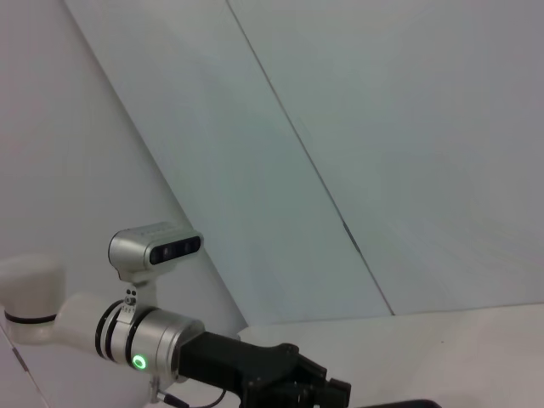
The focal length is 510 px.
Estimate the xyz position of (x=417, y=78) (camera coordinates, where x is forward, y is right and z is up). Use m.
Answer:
(0.567, 0.153, 0.139)

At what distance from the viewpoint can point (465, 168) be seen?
573 mm

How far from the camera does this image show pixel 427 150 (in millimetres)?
594

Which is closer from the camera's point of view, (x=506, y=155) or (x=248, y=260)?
(x=506, y=155)

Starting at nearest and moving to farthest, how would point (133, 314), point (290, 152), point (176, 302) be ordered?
1. point (133, 314)
2. point (290, 152)
3. point (176, 302)

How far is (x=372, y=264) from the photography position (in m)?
0.733

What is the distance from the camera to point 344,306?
0.814 meters

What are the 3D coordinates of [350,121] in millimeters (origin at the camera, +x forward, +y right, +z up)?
(654, 92, 106)

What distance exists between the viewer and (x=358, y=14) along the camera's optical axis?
23.05 inches

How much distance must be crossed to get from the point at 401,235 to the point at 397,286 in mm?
87

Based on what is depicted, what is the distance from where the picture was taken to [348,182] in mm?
699

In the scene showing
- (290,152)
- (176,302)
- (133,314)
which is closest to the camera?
(133,314)

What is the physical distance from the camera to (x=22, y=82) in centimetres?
89.8

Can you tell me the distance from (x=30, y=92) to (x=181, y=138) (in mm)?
272

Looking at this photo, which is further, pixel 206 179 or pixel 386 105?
pixel 206 179

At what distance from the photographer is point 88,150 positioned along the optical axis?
0.978m

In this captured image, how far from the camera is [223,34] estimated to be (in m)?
0.744

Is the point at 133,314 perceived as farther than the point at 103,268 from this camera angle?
No

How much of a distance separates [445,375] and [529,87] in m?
0.308

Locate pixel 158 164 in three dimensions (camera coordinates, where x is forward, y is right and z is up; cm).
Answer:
(103.8, -24.0, 8.2)

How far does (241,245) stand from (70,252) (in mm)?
305

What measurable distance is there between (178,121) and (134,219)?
227 mm

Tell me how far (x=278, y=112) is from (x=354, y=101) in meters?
0.135
